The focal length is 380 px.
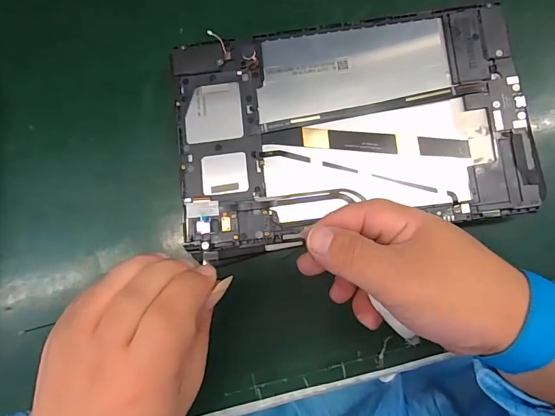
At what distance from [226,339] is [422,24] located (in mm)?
276

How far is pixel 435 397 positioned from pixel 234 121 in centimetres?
25.4

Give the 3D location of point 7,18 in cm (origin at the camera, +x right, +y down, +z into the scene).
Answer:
(-22.0, -15.6, 32.3)

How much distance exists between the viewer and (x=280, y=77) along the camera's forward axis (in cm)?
27.0

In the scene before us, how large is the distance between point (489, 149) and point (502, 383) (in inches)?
5.63

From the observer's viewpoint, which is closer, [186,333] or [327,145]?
[186,333]

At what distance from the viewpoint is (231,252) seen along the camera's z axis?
0.272m

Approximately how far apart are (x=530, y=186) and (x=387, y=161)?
0.095 m

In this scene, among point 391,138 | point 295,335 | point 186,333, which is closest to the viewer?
point 186,333

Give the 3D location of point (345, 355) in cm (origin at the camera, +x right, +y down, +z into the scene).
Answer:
(5.0, 10.6, 28.1)

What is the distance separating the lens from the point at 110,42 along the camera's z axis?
0.316 m

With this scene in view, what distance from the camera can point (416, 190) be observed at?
251mm

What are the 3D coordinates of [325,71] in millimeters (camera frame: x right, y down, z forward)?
(35, -98, 265)

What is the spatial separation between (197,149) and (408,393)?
242mm

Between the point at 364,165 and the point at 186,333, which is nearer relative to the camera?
the point at 186,333

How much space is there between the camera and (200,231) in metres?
0.271

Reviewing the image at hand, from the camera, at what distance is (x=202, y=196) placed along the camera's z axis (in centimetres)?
27.4

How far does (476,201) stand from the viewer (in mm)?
244

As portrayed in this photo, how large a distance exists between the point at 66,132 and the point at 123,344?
212 millimetres

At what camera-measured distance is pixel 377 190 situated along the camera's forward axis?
253 mm

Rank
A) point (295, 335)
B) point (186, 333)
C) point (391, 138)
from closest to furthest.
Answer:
point (186, 333) → point (391, 138) → point (295, 335)

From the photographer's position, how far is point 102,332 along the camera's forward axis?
0.599ft

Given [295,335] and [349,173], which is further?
[295,335]
